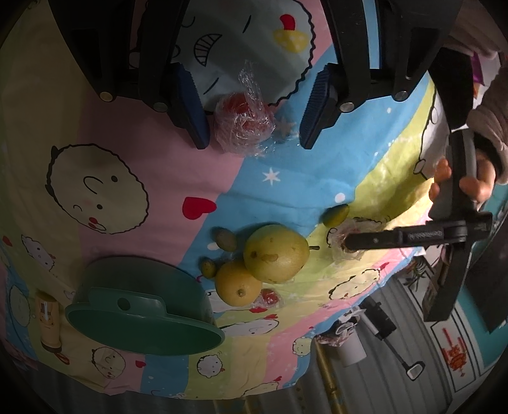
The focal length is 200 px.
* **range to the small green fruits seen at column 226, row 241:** 17.2cm
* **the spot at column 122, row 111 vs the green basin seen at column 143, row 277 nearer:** the spot at column 122, row 111
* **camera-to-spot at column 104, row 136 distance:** 9.8cm
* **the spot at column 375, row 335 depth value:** 92.4cm
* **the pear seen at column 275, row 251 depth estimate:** 15.8cm
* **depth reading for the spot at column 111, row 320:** 19.8cm
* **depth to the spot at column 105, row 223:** 14.2cm
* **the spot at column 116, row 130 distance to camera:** 9.9cm
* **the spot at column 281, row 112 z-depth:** 12.3cm
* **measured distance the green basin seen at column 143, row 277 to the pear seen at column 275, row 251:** 12.9cm
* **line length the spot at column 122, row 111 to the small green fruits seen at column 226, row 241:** 13.5cm
